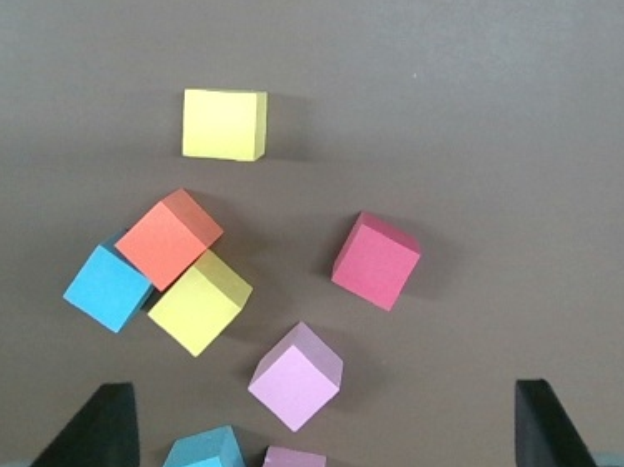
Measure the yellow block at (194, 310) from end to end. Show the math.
Real span ≈ 7.8 cm
Endpoints: (172, 335), (232, 270)
Span in pixels = √((232 − 172)² + (335 − 270)²) = 88 px
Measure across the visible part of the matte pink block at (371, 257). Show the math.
Real span ≈ 6.1 cm
Endpoints: (345, 244), (407, 277)
Span in pixels = √((407 − 345)² + (277 − 244)²) = 70 px
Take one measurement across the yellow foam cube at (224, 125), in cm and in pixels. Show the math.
Real span ≈ 5.7 cm
Endpoints: (223, 158), (226, 91)
Span in pixels = √((226 − 223)² + (158 − 91)²) = 67 px
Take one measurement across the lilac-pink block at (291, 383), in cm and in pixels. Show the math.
Real span ≈ 7.4 cm
Endpoints: (268, 407), (327, 348)
Span in pixels = √((327 − 268)² + (407 − 348)²) = 83 px
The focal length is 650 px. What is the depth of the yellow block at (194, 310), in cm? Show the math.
Distance from the camera = focal length × real span ÷ span in pixels = 650 × 7.8 ÷ 88 = 57.6 cm
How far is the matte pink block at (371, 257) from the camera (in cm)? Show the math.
Distance from the camera = focal length × real span ÷ span in pixels = 650 × 6.1 ÷ 70 = 56.6 cm
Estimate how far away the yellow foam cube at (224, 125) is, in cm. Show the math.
Distance from the camera = focal length × real span ÷ span in pixels = 650 × 5.7 ÷ 67 = 55.3 cm
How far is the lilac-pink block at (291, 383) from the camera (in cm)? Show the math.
Distance from the camera = focal length × real span ÷ span in pixels = 650 × 7.4 ÷ 83 = 58.0 cm
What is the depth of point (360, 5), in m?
0.596
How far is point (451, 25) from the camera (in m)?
0.597
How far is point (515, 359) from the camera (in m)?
0.636
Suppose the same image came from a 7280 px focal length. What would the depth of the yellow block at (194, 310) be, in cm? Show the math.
Distance from the camera = focal length × real span ÷ span in pixels = 7280 × 7.8 ÷ 88 = 645.3 cm
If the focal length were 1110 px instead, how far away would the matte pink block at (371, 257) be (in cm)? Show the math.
Distance from the camera = focal length × real span ÷ span in pixels = 1110 × 6.1 ÷ 70 = 96.7 cm
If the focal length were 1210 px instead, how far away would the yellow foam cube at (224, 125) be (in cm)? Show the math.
Distance from the camera = focal length × real span ÷ span in pixels = 1210 × 5.7 ÷ 67 = 102.9 cm
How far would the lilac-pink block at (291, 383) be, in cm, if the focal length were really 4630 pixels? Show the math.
Distance from the camera = focal length × real span ÷ span in pixels = 4630 × 7.4 ÷ 83 = 412.8 cm
